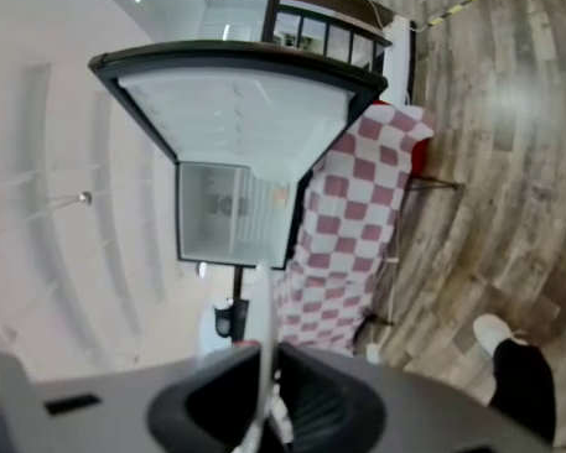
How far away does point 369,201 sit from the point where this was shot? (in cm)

59.8

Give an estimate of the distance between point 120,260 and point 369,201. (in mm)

3844

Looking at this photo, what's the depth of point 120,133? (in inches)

94.4

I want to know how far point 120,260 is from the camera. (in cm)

263.2

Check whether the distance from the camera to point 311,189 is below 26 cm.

no

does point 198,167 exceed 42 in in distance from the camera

no

